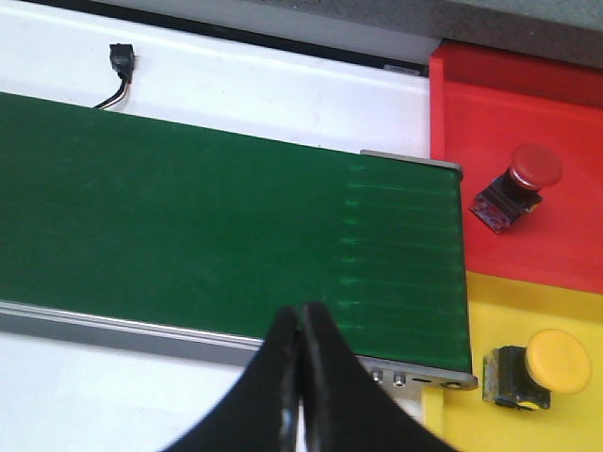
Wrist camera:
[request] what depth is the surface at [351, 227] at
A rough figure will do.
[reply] 31 cm
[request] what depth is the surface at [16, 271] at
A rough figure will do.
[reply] 27 cm
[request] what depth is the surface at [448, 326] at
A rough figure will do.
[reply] 29 cm
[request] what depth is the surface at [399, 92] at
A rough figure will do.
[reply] 48 cm
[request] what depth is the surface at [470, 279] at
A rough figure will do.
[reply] 35 cm
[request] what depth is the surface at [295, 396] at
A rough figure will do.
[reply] 8 cm
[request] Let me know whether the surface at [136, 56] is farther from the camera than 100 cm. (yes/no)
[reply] no
